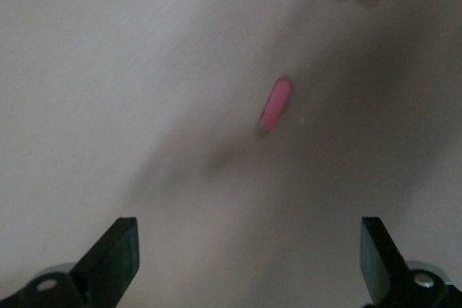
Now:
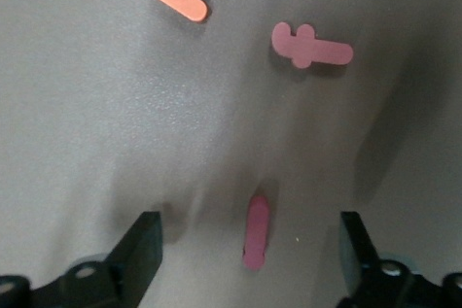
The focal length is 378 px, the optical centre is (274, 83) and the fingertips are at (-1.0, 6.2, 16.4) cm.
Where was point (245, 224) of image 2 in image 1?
[269, 94]
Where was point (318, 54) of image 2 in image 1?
out of view
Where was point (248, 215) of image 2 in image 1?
[274, 87]
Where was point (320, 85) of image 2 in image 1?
[355, 8]
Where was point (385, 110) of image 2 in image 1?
[397, 43]
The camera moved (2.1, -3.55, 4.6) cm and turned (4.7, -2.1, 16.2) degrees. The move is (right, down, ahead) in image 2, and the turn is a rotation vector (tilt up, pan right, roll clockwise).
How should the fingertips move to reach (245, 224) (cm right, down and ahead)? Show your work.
In image 1: (269, 94)
Lens distortion: small
Corrected for the turn = (269, 94) rotated by (-4.7, 2.1, -16.2) degrees = (290, 124)
Parallax in y = 124 - 224 = -100 px
Pixels from centre = 124 - 83 = 41 px
Depth = (focal length * move down - pixels from centre * move ahead) / parallax = (378 * (-3.55) - 41 * 4.6) / (-100) = (-1341.9 - 188.6) / (-100) = -1530.5 / (-100) = 15.3 cm
Right of the camera = (x - centre x) * depth / focal length = (245 - 274) * 15.3 / 378 = -1.2 cm
Down from the camera = (y - centre y) * depth / focal length = (224 - 83) * 15.3 / 378 = 5.7 cm
Offset = (right, down, depth) - fingertips = (-1.2, 5.7, 15.3) - (-1.0, 6.2, 16.4) = (-0.2, -0.5, -1.1) cm
Is that point where the fingertips would close? yes
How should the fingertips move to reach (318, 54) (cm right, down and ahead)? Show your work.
In image 1: out of view, so can't triangulate
Depth: about 15.0 cm
Right of the camera = (x - centre x) * depth / focal length = (318 - 274) * 15.0 / 378 = 1.7 cm
Down from the camera = (y - centre y) * depth / focal length = (54 - 83) * 15.0 / 378 = -1.2 cm
Offset = (right, down, depth) - fingertips = (1.7, -1.2, 15.0) - (-1.0, 6.2, 16.4) = (2.7, -7.4, -1.4) cm
Is that point where the fingertips would close? no
